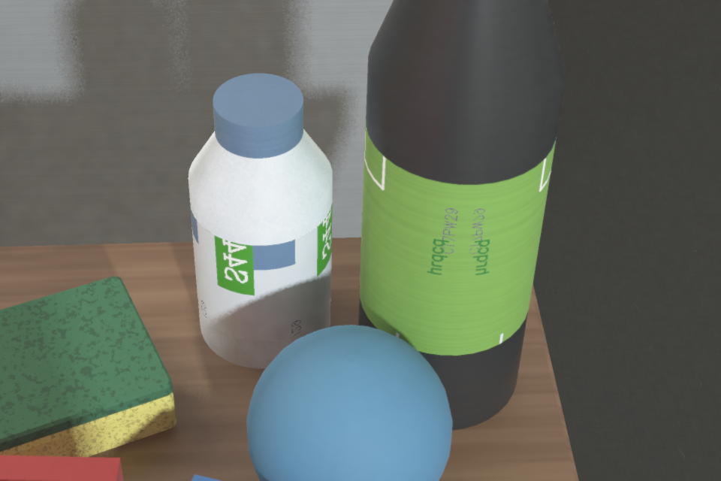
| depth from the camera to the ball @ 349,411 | 395mm |
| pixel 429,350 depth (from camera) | 443mm |
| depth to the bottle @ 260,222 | 441mm |
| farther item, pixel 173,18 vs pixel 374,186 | pixel 173,18 |
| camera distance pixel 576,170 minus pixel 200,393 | 1548mm |
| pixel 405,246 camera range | 416mm |
